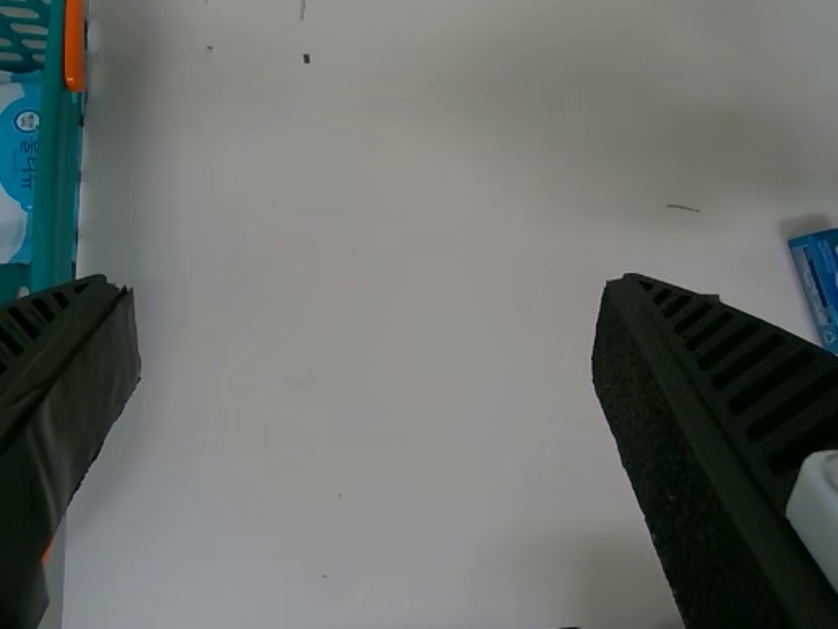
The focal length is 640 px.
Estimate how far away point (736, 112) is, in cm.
42.6
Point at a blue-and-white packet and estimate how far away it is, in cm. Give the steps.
Pixel: (7, 99)
Edge pixels: (7, 72), (7, 262)
Apparent size = 262 - 72 = 190 px
Physical size ≈ 14.1 cm
Depth = focal length × physical size / apparent size = 640 × 14.1 / 190 = 47.5 cm
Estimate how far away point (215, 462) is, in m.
0.340
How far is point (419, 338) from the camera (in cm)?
36.8
